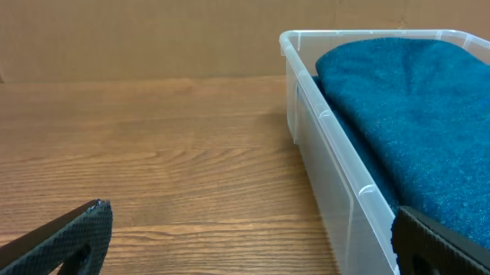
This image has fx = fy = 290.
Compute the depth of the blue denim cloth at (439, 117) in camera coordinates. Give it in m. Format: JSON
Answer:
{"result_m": 0.241}
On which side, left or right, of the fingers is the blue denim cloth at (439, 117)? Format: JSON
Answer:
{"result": "right"}
